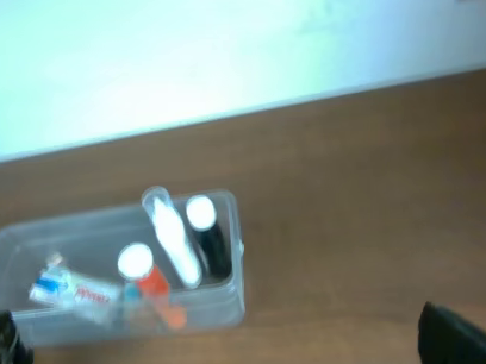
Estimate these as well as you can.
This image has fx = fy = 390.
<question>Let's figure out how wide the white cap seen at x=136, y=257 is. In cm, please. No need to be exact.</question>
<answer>3 cm</answer>
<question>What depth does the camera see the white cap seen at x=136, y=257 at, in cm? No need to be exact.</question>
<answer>37 cm</answer>
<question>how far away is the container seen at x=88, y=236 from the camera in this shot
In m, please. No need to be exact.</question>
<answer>0.52 m</answer>
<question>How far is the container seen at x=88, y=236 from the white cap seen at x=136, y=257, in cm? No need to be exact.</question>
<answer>17 cm</answer>
